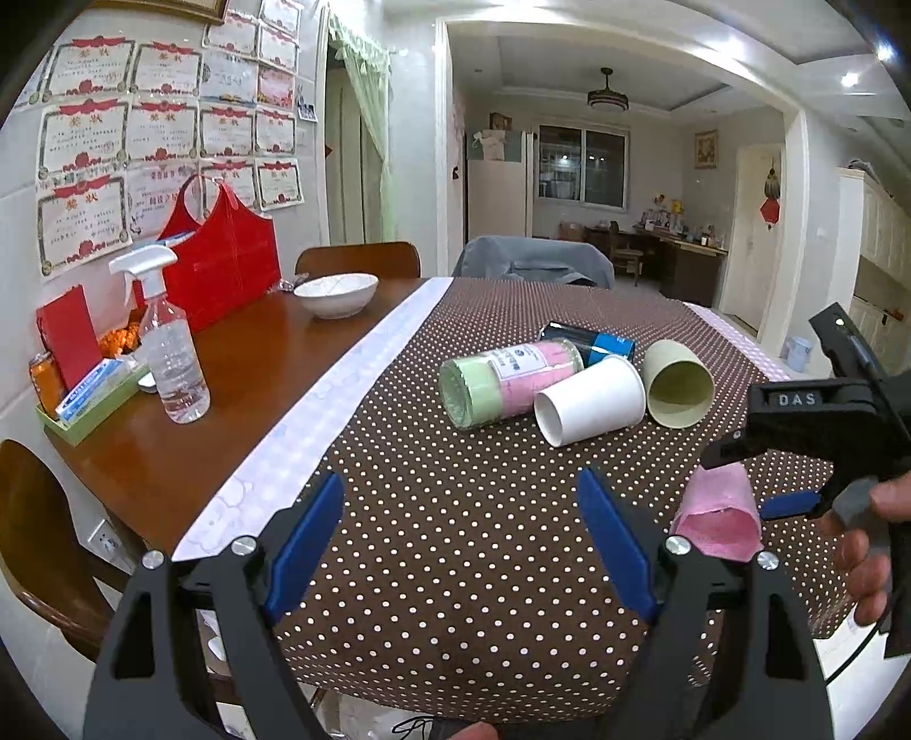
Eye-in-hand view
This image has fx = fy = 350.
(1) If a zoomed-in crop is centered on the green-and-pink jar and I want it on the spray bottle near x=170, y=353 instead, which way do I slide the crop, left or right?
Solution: Left.
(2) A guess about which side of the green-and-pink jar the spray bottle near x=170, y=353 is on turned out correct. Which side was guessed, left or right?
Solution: Left.
